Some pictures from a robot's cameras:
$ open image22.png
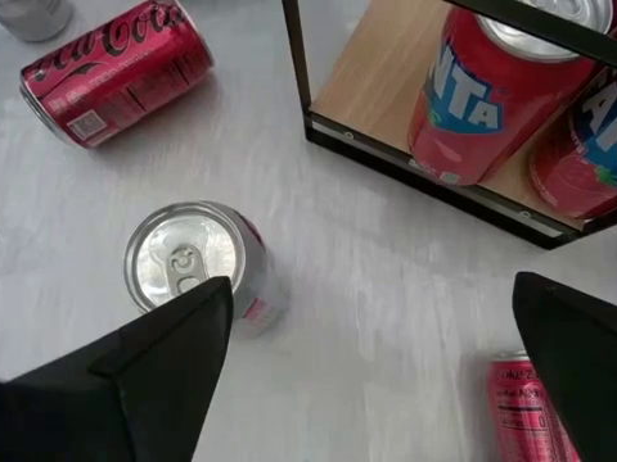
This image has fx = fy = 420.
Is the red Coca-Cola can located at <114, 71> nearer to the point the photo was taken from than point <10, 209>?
Yes.

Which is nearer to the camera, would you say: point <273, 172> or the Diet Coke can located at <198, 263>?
That's the Diet Coke can located at <198, 263>.

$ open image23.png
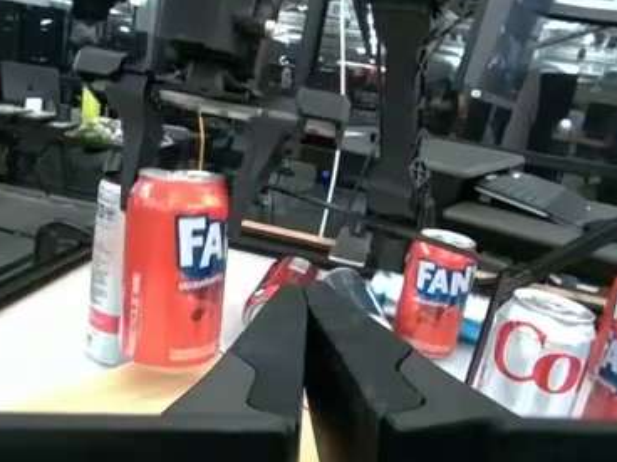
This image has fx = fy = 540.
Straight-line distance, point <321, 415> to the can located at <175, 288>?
Around 25.4cm.

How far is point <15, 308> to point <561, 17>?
My estimate is 370.7cm.

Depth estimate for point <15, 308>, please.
It's roughly 48.8cm from the lens.

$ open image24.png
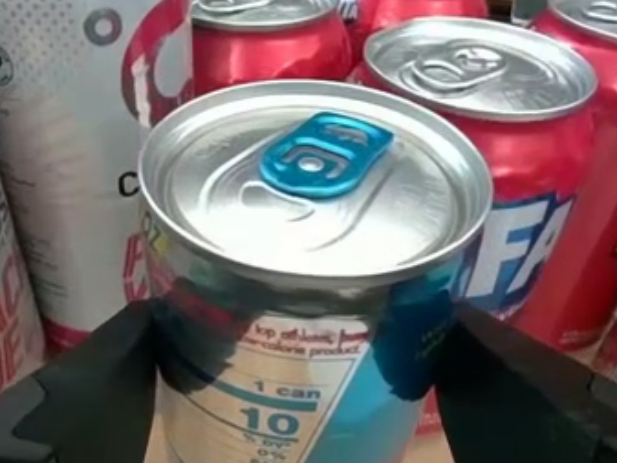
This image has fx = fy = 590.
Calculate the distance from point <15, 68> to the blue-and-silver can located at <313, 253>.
Approximately 8.3cm.

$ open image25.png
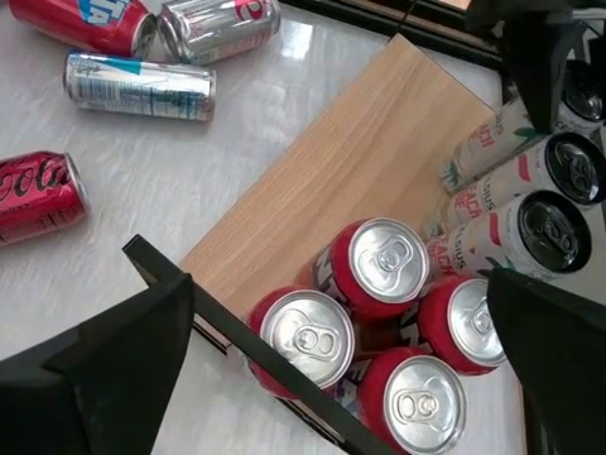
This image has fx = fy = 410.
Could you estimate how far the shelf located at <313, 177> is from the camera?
39.4cm, roughly.

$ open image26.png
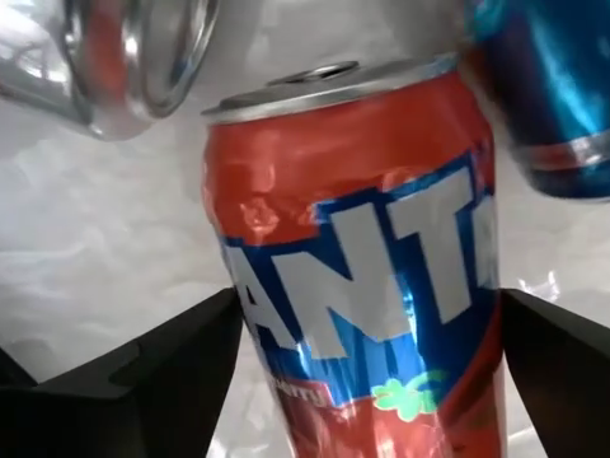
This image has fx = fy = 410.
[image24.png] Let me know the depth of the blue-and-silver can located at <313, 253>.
It's 7.5cm away.

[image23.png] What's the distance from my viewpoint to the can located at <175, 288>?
Estimated at 32.7cm.

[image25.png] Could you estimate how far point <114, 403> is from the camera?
6.7cm.

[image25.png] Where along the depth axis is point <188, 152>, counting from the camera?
Its depth is about 42.0cm.

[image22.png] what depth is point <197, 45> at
30.0cm.

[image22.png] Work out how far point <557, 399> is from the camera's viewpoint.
Looks like 8.8cm.

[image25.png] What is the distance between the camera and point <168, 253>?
38.1cm.

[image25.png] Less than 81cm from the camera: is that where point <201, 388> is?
Yes.

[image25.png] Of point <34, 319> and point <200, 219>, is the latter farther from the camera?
Yes.

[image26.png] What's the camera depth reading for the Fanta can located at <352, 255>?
It's 6.9cm away.

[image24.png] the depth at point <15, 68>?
I'd estimate 11.6cm.

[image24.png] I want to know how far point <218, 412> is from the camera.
Roughly 8.7cm.

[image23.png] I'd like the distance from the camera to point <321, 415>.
Maybe 8.7cm.

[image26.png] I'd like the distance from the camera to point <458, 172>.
Point <458, 172> sits about 7.0cm away.

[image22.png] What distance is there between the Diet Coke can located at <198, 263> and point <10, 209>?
Around 23.8cm, point to point.

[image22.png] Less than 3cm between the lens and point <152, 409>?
No.

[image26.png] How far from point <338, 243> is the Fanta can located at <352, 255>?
0.3cm

